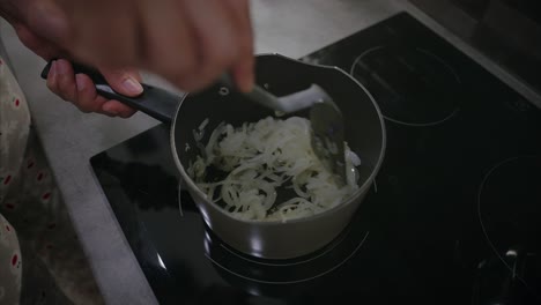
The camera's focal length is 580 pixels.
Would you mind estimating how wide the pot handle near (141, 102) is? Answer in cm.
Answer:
2.1 cm.
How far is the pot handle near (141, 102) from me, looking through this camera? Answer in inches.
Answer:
19.3 in.
